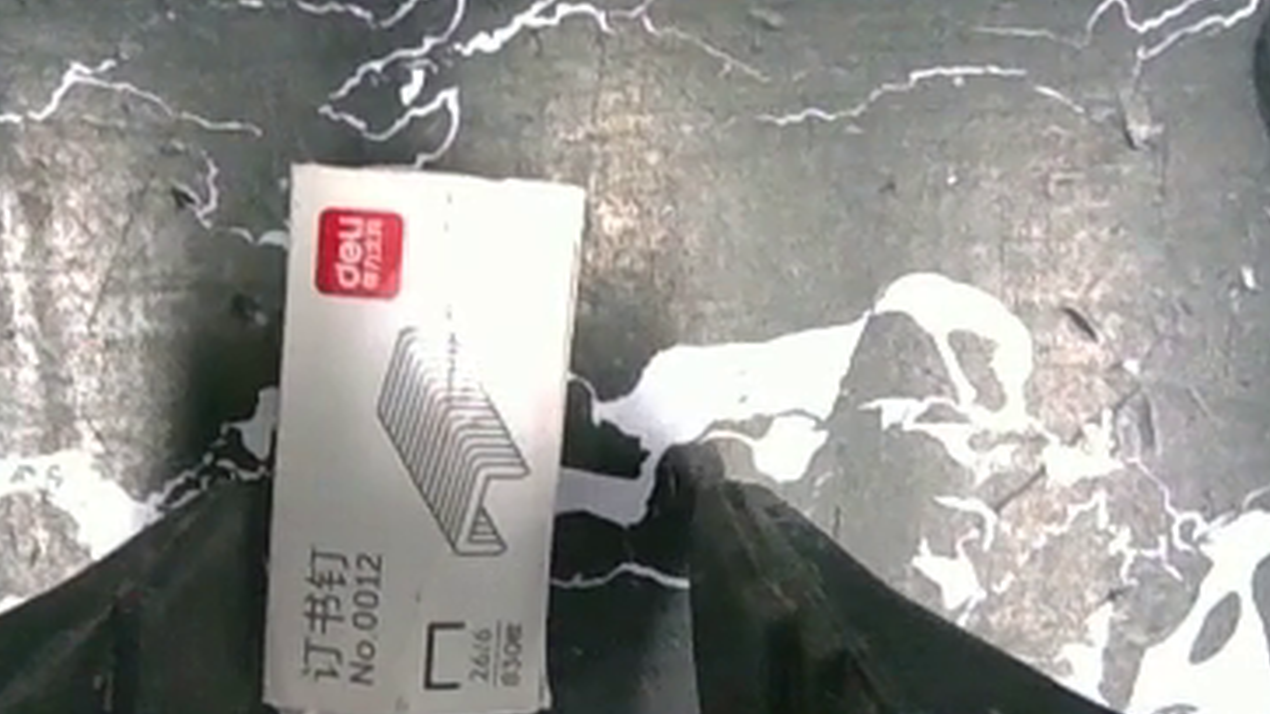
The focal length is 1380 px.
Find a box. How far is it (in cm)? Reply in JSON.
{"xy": [428, 285], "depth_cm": 13.3}
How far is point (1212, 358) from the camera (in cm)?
16.4
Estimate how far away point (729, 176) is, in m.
0.16
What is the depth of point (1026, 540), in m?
0.16
